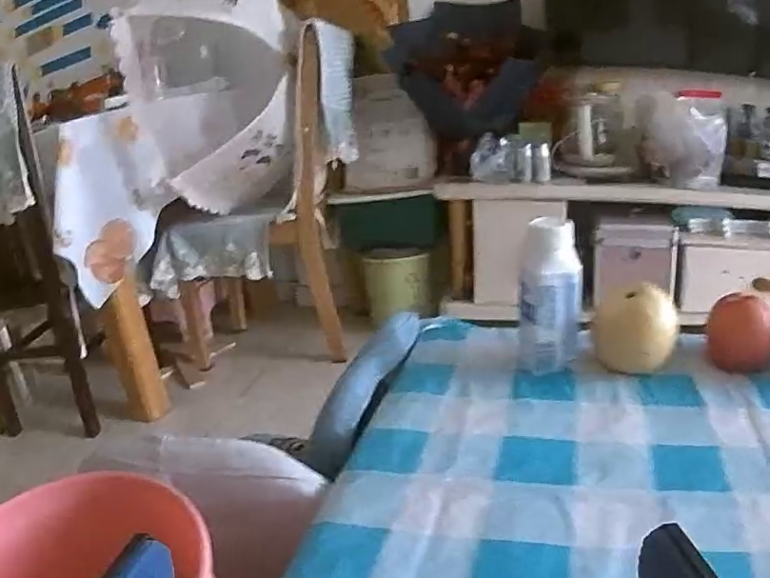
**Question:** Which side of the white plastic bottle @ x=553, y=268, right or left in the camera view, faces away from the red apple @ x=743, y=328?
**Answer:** left

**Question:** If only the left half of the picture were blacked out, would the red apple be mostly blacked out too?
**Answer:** no

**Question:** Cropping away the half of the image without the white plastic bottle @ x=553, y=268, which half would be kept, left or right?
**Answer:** right

